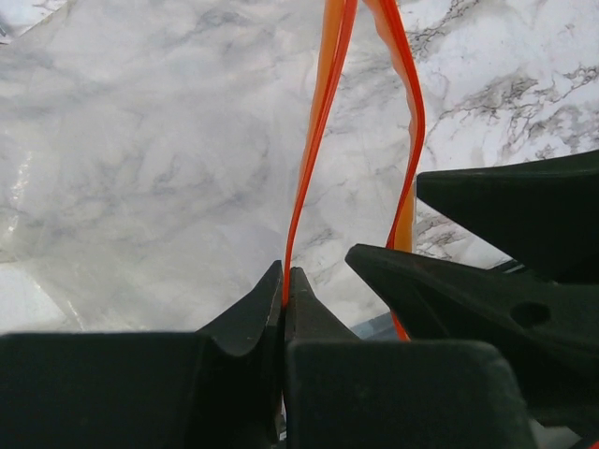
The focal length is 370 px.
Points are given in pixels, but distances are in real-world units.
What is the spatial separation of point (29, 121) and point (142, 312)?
165 millimetres

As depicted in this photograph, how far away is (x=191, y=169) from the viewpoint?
0.292m

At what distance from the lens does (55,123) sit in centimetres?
25.0

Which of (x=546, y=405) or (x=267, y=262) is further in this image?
(x=267, y=262)

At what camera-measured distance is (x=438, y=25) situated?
0.337m

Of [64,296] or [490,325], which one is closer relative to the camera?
[490,325]

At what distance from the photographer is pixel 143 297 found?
304 millimetres

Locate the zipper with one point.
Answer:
(317, 139)

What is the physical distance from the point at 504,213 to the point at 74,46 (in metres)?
0.280

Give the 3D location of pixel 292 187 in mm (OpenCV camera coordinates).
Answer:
(-9, -37, 327)

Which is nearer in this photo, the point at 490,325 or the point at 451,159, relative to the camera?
the point at 490,325

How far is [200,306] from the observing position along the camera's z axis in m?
0.325

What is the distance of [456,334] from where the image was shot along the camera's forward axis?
0.423ft

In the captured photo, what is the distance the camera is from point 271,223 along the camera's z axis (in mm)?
329

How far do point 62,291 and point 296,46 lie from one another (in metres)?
0.267

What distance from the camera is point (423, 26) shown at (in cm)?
33.2

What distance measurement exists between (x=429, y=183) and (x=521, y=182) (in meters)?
0.040

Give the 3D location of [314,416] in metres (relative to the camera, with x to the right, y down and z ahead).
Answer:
(0.001, 0.015, 0.028)
